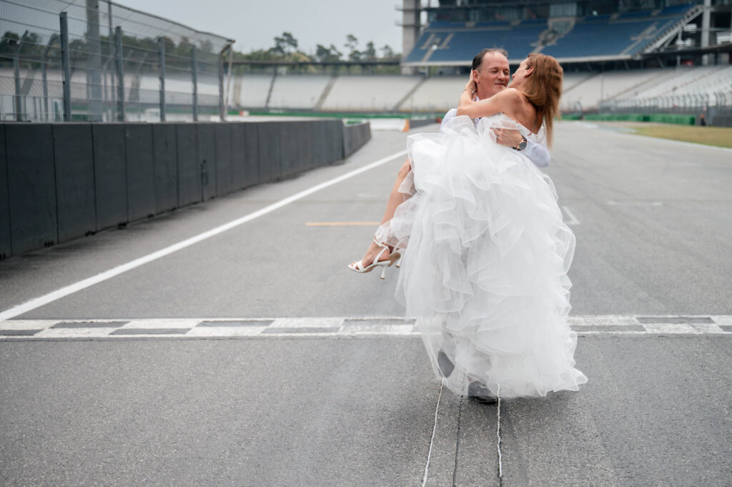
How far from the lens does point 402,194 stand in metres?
4.27

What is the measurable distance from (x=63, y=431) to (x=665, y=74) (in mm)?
83841

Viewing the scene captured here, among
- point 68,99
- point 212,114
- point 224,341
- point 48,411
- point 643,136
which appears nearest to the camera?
point 48,411

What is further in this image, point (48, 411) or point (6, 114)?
point (6, 114)

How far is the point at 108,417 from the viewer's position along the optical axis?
392 centimetres

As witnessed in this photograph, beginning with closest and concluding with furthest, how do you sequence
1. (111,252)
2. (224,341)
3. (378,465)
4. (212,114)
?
(378,465), (224,341), (111,252), (212,114)

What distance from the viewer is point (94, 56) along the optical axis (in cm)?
1104

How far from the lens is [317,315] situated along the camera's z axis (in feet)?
19.6

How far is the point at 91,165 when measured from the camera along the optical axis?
31.8ft

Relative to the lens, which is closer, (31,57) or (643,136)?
(31,57)

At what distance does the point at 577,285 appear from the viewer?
271 inches

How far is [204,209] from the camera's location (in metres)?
12.2

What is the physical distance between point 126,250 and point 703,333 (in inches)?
237

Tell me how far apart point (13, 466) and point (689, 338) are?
162 inches

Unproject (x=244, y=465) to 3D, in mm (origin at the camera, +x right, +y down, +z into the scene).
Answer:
(-522, 958, 3363)

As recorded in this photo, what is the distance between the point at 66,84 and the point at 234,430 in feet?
25.7

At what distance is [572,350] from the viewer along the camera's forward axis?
13.9ft

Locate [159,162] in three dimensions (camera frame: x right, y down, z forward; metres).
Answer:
(-3.07, -1.20, 11.61)

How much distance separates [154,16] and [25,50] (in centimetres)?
438

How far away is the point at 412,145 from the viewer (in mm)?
4223

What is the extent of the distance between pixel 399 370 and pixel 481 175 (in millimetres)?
1390

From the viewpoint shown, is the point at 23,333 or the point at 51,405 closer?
the point at 51,405

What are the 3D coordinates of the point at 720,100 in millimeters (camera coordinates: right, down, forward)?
(25535, -10286, 56156)
